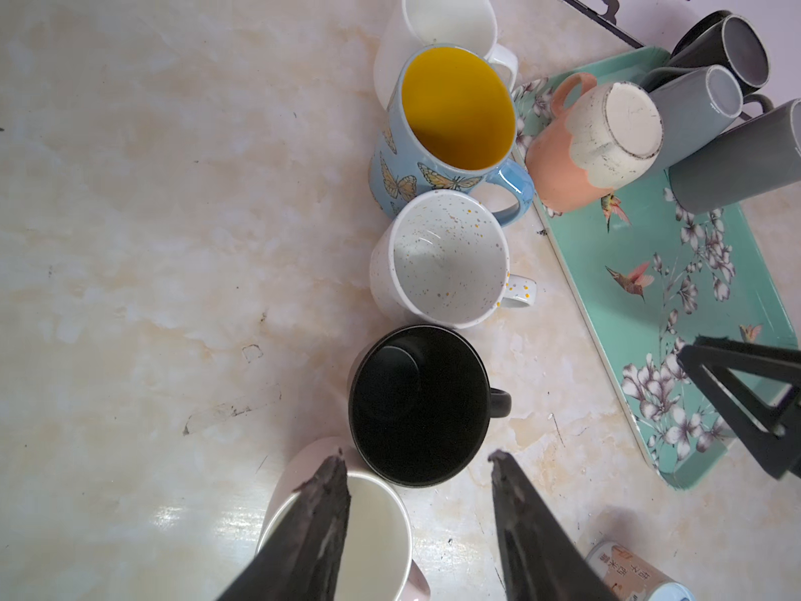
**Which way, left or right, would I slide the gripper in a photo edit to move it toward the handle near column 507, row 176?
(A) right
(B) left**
(A)

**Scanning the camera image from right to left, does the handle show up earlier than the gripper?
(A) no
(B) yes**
(B)

